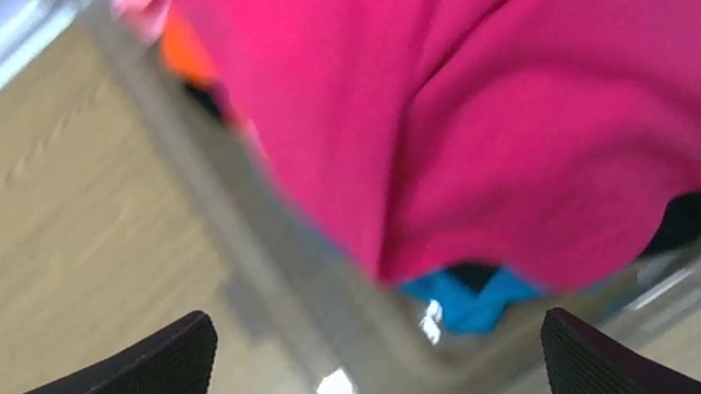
Q: At which pixel can you see the crimson t-shirt, and how far away, in millimeters?
A: (516, 76), 184 millimetres
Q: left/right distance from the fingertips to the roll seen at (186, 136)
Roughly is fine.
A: I can't find the roll in this picture.
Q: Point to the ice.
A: I can't see the ice here.
